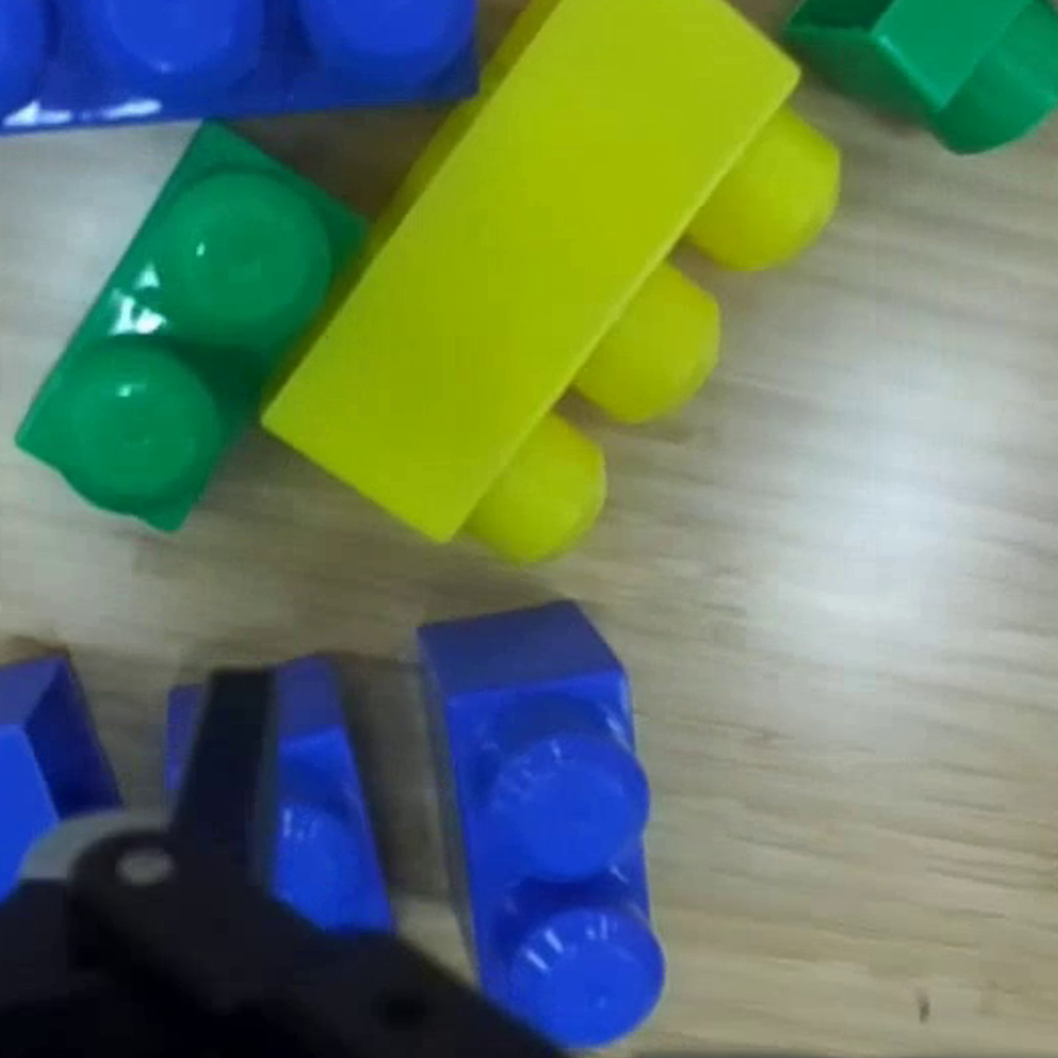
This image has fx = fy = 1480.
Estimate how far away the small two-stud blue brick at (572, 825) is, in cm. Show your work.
Actual size ≈ 3.4 cm
Opposite edges: (451, 844), (649, 813)
Size in pixels = sqrt((649 - 451)^2 + (844 - 813)^2) = 200 px
Distance from the camera = focal length * actual size / size in pixels = 1480 * 3.4 / 200 = 25.2 cm
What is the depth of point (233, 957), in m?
0.102
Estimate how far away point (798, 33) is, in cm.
25.0
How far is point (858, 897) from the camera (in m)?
0.311
